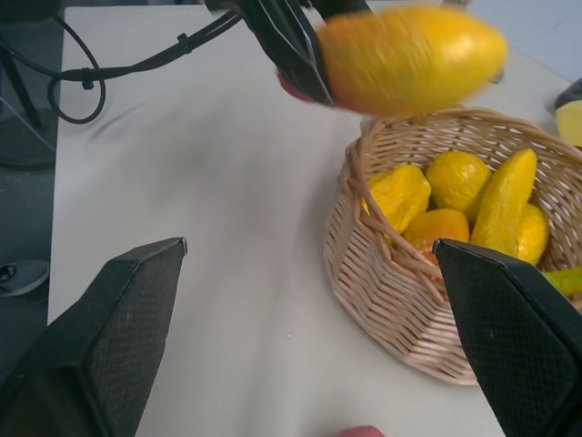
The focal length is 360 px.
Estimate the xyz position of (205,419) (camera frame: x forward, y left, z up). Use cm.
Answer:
(21.7, 4.9, -12.3)

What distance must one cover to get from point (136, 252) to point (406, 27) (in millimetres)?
121

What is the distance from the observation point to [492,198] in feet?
0.95

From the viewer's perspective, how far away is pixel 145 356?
0.07 m

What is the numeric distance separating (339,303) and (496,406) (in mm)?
205

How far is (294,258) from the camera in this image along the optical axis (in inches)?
11.85

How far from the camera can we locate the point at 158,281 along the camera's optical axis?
8.1 cm

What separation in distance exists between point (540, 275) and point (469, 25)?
0.332ft

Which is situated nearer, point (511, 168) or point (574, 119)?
point (511, 168)

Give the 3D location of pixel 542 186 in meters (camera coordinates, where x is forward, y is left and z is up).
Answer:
(0.300, -0.217, 0.026)

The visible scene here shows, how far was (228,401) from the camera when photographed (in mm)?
225

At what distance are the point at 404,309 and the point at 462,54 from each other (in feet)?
0.50

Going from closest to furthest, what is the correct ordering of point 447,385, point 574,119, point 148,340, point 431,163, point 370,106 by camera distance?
1. point 148,340
2. point 370,106
3. point 447,385
4. point 431,163
5. point 574,119

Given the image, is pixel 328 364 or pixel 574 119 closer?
pixel 328 364

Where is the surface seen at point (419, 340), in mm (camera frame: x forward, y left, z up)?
(233, -87, -80)

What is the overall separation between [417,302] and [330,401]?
0.09m

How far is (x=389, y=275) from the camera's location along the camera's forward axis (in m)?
0.22

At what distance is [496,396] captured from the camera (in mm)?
72

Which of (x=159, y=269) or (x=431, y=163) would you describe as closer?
(x=159, y=269)

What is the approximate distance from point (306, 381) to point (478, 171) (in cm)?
22.7

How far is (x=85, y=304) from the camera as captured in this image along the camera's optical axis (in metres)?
0.06

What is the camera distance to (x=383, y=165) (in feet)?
1.01

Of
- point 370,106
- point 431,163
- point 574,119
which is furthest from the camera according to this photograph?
point 574,119
